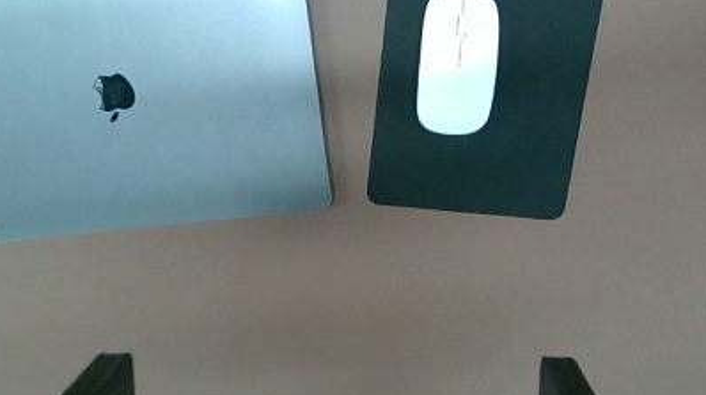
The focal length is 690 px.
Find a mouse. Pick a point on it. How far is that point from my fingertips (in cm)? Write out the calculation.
Where the fingertips would meet: at (338, 373), depth: about 16.4 cm
Mouse: at (460, 16), depth: about 52.4 cm
Forward = object depth - fingertip depth = 52.4 - 16.4 = 36.0 cm
Right of the fingertips: about 7.0 cm
Down from the fingertips: about -13.6 cm
Distance = sqrt(forward^2 + right^2 + down^2) = sqrt(36.0^2 + 7.0^2 + (-13.6)^2) = 39.1 cm
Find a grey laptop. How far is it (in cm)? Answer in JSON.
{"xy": [137, 89], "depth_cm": 52.0}
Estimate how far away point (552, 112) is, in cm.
54.5
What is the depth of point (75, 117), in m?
0.524
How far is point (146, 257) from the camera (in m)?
0.566
